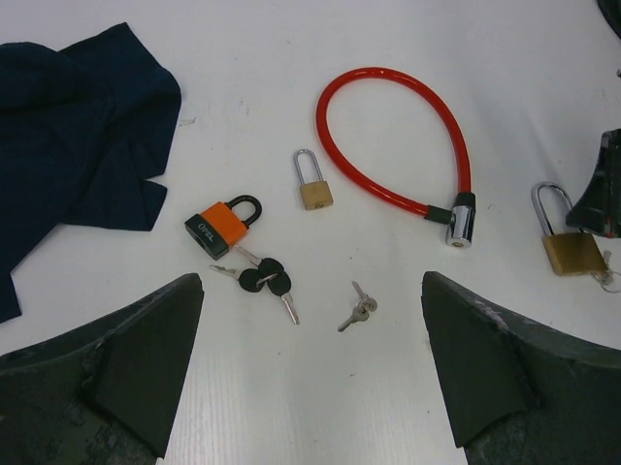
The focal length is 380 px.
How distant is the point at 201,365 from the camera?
329mm

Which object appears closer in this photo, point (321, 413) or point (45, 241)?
point (321, 413)

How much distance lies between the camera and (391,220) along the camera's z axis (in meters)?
0.404

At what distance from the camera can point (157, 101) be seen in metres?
0.404

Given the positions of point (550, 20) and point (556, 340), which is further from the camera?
point (550, 20)

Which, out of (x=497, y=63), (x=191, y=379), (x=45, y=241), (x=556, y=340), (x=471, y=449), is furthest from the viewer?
(x=497, y=63)

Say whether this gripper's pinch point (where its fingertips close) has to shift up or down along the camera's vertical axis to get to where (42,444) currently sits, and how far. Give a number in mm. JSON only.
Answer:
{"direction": "down", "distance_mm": 18}

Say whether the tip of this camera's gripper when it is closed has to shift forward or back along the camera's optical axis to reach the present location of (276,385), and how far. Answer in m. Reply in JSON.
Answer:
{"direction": "forward", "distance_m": 0.182}

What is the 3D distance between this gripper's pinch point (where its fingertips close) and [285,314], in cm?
21.5

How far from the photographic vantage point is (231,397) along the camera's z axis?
32.3 centimetres

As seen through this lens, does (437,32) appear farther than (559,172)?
Yes

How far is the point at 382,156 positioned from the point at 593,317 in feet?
0.924

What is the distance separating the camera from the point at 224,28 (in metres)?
0.474

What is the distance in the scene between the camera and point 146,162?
375 mm

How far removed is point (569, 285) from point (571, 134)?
0.687ft

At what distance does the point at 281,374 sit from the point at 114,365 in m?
0.268

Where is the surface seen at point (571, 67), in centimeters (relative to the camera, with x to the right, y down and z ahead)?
(36.3, -23.4, 53.1)

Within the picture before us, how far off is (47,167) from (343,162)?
0.933 feet

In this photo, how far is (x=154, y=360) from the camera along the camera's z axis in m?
0.106

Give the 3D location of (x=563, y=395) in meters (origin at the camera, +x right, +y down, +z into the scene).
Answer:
(0.043, 0.028, 0.065)

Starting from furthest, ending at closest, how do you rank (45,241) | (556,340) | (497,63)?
(497,63) > (45,241) > (556,340)

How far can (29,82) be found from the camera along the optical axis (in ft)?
1.146

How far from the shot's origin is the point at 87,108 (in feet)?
1.241

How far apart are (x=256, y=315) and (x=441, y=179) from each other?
0.833ft

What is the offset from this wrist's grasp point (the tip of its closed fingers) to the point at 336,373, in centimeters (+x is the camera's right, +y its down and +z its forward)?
(2.0, 10.9, 19.2)

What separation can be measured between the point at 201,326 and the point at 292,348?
0.278ft

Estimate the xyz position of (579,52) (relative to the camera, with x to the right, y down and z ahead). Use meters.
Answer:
(0.383, -0.261, 0.545)
